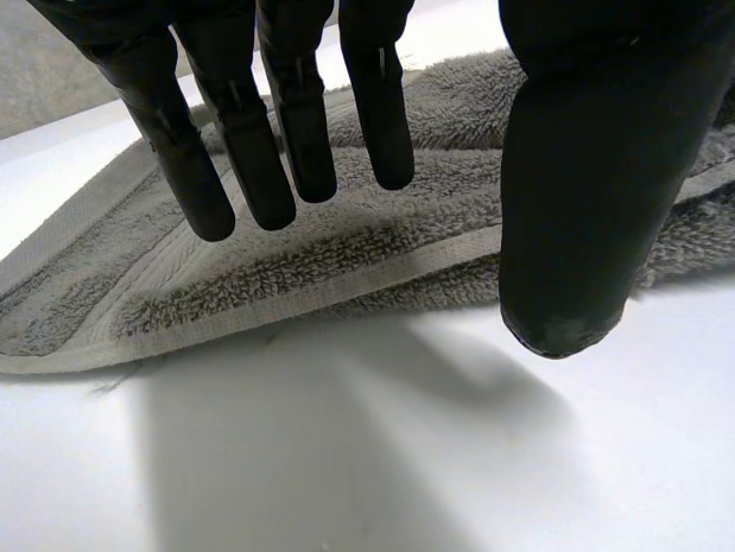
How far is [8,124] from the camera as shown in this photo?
567mm

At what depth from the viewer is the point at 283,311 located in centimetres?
15.2

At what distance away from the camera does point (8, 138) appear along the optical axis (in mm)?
568

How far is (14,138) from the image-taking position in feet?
1.840

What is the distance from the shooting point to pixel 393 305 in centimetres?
15.4

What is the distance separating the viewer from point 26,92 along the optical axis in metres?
0.563

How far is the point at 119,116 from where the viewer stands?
1.745 ft

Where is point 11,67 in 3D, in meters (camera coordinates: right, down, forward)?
(-0.418, -0.245, 0.547)

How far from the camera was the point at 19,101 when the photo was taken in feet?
1.849

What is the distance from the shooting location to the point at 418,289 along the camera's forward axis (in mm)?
153
